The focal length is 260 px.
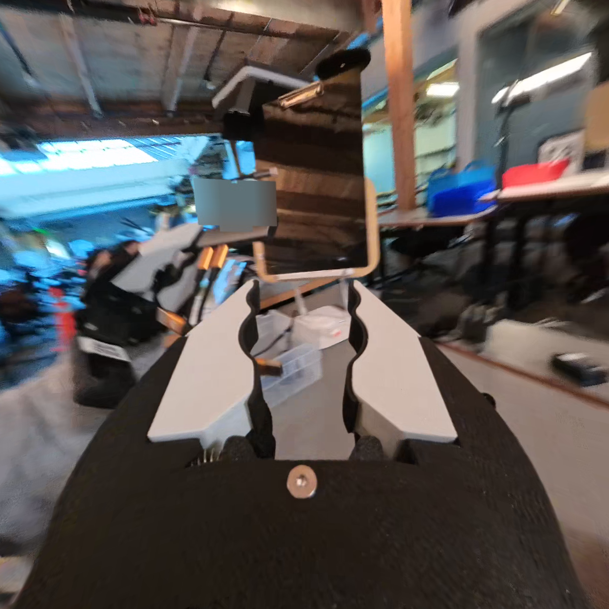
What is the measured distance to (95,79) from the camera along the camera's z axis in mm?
3881

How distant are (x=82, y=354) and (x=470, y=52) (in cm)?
454.9

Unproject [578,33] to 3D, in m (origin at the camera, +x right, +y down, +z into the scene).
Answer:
(2.673, -2.639, 2.490)

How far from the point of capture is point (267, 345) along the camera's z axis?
0.668 metres

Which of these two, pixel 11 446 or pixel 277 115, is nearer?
pixel 11 446

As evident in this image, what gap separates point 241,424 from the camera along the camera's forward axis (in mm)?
71

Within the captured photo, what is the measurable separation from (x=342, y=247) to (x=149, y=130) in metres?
6.239

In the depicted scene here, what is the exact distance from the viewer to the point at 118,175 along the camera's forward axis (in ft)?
15.997

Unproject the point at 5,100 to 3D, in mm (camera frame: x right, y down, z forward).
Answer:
(-4332, -2959, 3699)

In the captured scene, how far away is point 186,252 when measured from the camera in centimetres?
24.9

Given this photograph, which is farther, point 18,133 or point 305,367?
point 18,133

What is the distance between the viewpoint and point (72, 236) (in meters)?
4.646

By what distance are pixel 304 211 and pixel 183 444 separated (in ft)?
2.141

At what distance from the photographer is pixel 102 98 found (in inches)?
171.56

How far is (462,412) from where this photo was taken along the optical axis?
0.220 feet

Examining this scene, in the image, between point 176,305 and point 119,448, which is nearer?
point 119,448

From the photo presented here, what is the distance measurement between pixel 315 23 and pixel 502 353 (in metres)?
3.304

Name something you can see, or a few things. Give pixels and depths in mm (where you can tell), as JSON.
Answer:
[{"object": "hub", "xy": [237, 235]}, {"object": "loose orange plug", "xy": [268, 366], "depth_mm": 276}]
